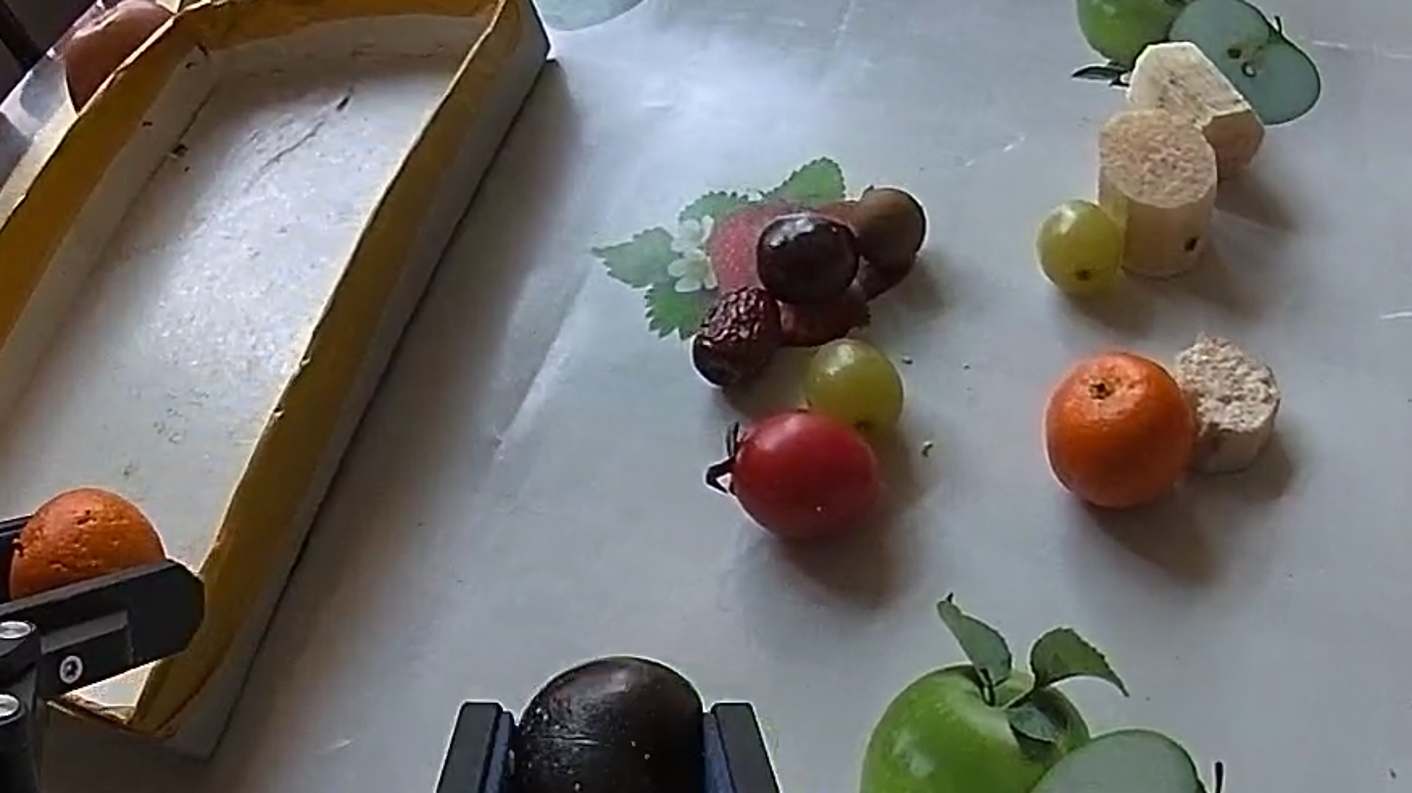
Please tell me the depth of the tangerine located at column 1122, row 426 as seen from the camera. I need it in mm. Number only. 194
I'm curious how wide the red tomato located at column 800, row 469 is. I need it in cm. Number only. 3.3
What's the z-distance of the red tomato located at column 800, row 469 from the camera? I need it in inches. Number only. 8.6
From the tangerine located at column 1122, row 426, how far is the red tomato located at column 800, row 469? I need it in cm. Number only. 7.3
